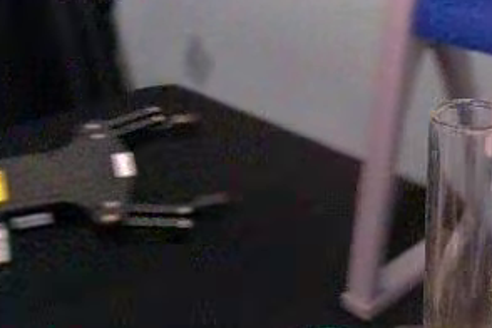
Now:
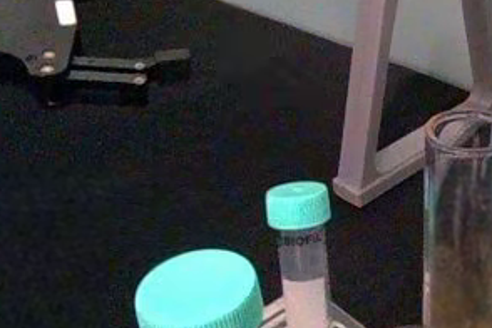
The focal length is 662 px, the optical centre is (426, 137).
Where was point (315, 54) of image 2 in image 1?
[327, 167]
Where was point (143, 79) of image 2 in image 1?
[186, 222]
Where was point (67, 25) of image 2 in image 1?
[125, 177]
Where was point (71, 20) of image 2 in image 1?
[127, 172]
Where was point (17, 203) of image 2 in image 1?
[68, 317]
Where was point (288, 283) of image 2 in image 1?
out of view
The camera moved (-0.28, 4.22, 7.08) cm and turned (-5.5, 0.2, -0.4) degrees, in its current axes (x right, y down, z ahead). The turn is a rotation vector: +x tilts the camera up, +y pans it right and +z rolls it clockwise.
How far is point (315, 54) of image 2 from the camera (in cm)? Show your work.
Same point in image 1: (327, 167)
Lens distortion: small
Without the rotation = (327, 167) rotated by (5.5, -0.2, 0.4) degrees = (325, 103)
Shift in y = 103 - 54 = 49 px
Pixels from centre = 103 - 137 = -34 px
Depth = (focal length · move down - pixels from centre · move ahead) / shift = (662 · 4.22 - (-34) · 7.08) / 49 = (2793.64 - (-240.72)) / 49 = 3034.36 / 49 = 61.9 cm
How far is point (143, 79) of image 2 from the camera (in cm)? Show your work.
Same point in image 1: (186, 222)
Lens distortion: small
Without the rotation = (186, 222) rotated by (5.5, -0.2, 0.4) degrees = (185, 156)
Shift in y = 156 - 79 = 77 px
Pixels from centre = 156 - 137 = 19 px
Depth = (focal length · move down - pixels from centre · move ahead) / shift = (662 · 4.22 - 19 · 7.08) / 77 = (2793.64 - 134.52) / 77 = 2659.12 / 77 = 34.5 cm
